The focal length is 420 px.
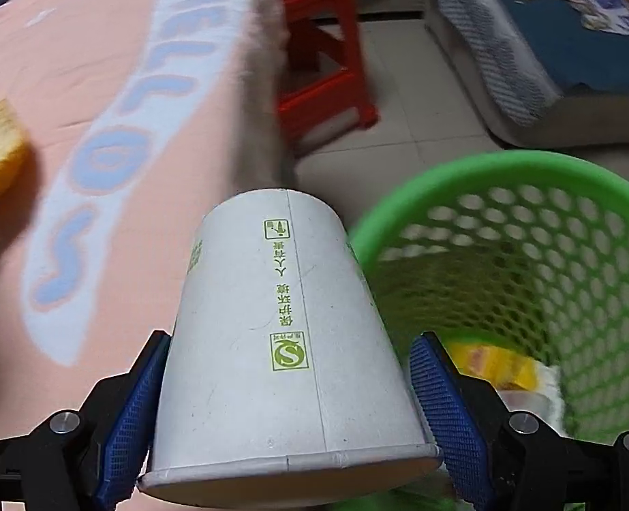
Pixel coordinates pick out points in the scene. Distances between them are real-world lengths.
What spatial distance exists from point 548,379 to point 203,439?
0.353m

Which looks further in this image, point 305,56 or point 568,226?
point 305,56

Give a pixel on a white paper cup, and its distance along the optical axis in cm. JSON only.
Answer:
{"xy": [283, 342], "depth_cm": 8.5}

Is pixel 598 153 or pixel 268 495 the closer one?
pixel 268 495

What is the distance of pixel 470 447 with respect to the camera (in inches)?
2.91

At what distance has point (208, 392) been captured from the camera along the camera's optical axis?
3.14 inches

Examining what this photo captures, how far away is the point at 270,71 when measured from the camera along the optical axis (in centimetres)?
31.5

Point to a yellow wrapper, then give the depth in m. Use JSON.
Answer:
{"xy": [494, 362], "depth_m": 0.378}

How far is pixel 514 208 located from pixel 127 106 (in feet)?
0.887

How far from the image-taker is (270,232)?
11.1cm

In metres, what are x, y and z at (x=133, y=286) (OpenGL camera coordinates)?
(-0.083, -0.015, -0.181)

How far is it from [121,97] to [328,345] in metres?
0.249

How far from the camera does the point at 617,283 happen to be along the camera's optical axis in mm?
258

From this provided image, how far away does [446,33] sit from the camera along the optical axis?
1168mm

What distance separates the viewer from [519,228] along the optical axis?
28.2 centimetres

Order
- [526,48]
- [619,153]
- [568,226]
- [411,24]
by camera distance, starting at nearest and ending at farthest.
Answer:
[568,226]
[526,48]
[619,153]
[411,24]

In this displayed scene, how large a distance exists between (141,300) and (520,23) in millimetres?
1022

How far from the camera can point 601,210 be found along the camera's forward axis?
9.46 inches

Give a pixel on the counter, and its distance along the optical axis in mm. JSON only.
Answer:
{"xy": [99, 49], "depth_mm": 292}

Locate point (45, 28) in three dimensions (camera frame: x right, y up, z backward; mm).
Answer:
(-291, 244, -337)
